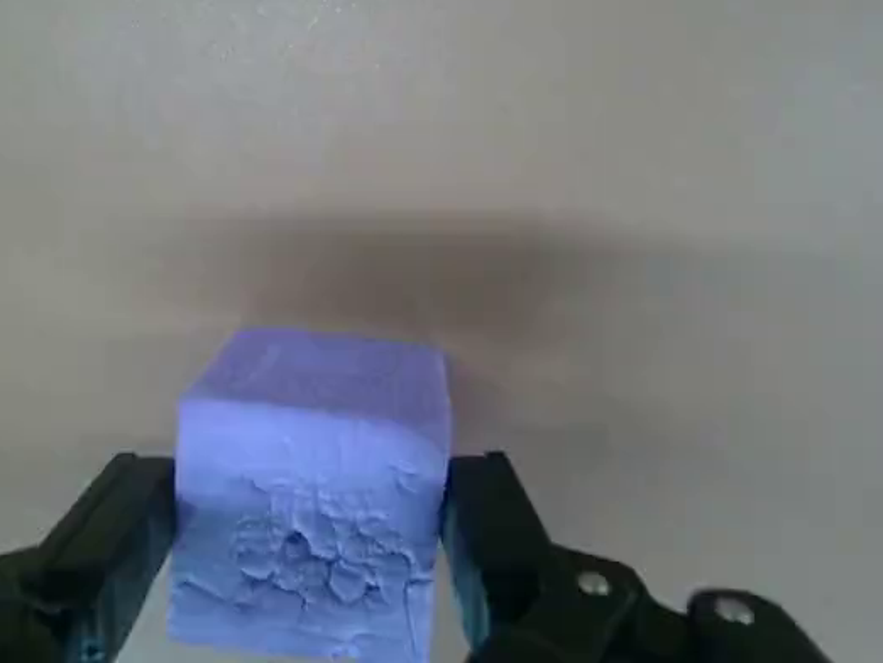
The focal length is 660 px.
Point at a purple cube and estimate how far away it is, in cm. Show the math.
Location: (312, 447)
Opposite edges: (177, 483), (440, 504)
Apparent span = √((440 − 177)² + (504 − 483)²) = 264 px
True span ≈ 5.2 cm
Depth = focal length × true span ÷ apparent span = 660 × 5.2 ÷ 264 = 13.0 cm
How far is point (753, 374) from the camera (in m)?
0.188
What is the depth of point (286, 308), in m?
0.192
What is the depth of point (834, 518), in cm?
19.5
